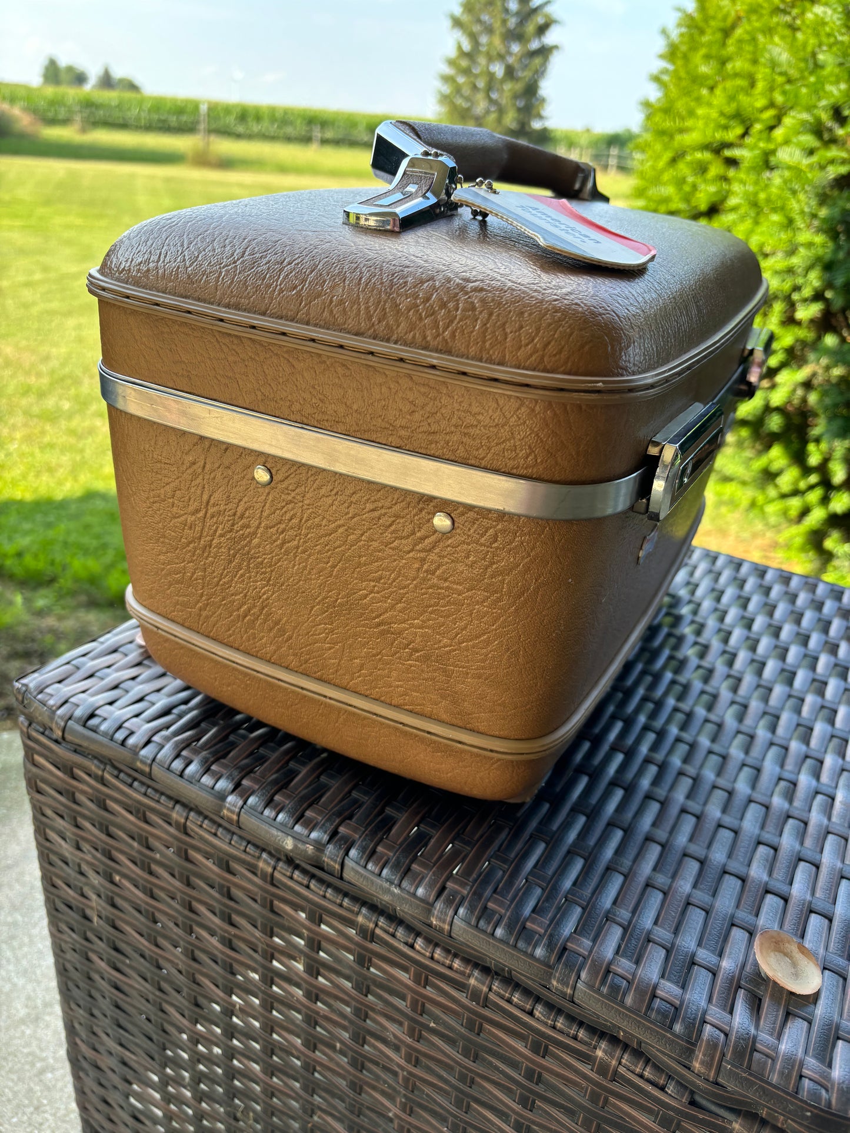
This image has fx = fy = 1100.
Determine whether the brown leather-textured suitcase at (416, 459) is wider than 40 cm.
no
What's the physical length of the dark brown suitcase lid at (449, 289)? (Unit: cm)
roughly 27.7 cm
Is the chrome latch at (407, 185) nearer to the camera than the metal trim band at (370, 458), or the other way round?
the metal trim band
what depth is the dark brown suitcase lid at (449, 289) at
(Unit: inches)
roughly 17.4 in
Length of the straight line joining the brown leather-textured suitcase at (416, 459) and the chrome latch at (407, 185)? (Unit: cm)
roughly 16.4 cm
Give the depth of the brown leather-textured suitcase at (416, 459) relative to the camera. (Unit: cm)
roughly 45.6 cm
